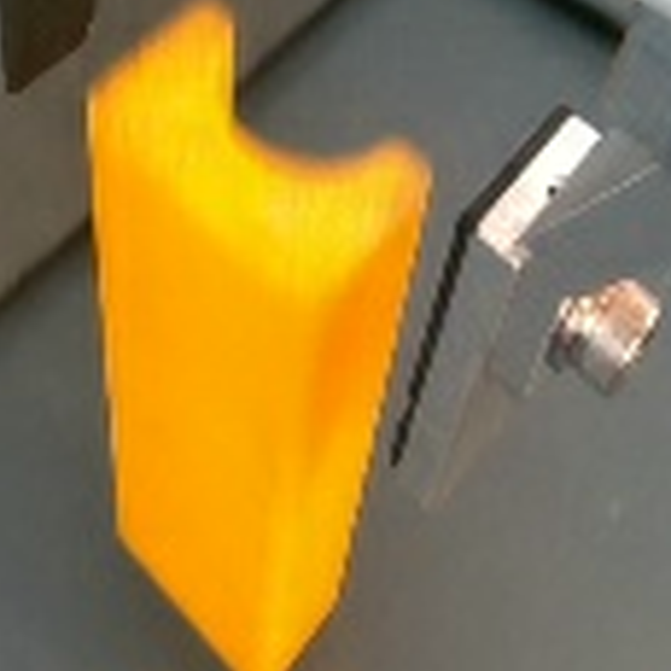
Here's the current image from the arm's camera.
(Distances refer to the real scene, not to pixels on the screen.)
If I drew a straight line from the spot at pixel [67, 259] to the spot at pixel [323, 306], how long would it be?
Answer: Approx. 15.0 centimeters
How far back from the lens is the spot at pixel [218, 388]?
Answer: Approx. 15.2 centimeters
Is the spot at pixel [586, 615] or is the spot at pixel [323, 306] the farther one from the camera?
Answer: The spot at pixel [586, 615]
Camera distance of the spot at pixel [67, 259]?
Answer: Approx. 25.9 centimeters
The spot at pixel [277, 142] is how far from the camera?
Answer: Approx. 29.4 centimeters
